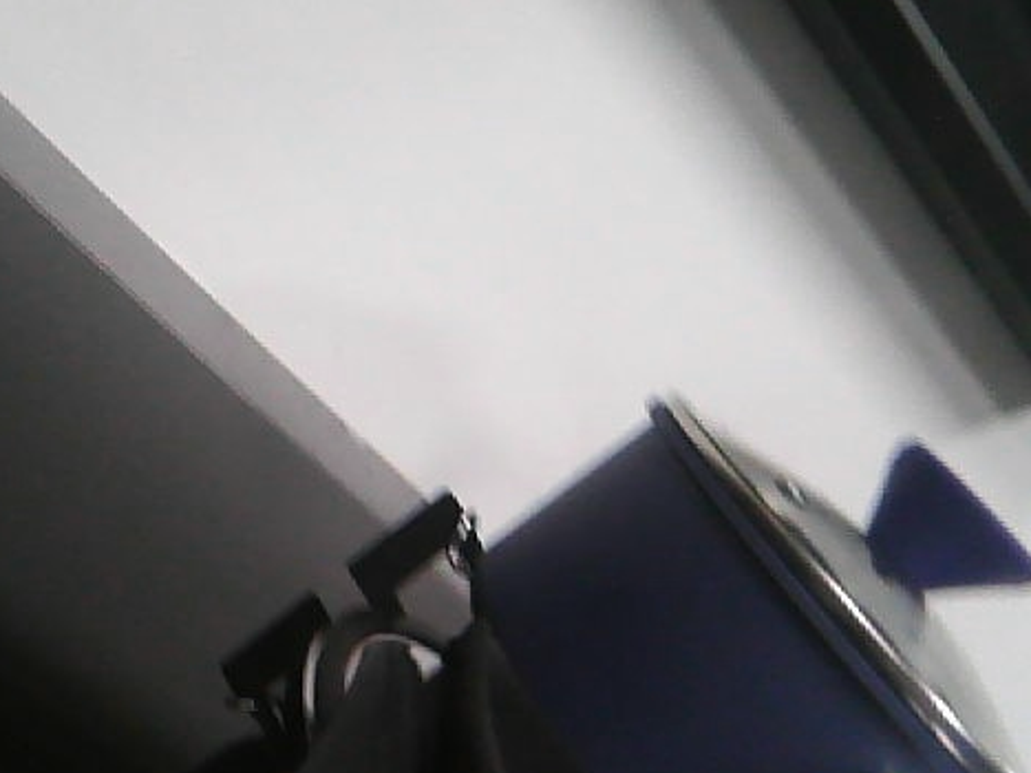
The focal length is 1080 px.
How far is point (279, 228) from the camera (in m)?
0.549
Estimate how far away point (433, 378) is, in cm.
59.5
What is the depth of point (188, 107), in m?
0.519
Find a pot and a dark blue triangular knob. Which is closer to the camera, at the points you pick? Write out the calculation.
Pot: pixel (678, 685), depth ≈ 28.2 cm
Dark blue triangular knob: pixel (948, 526), depth ≈ 32.5 cm
Compare the depths: 28.2 < 32.5
Answer: pot
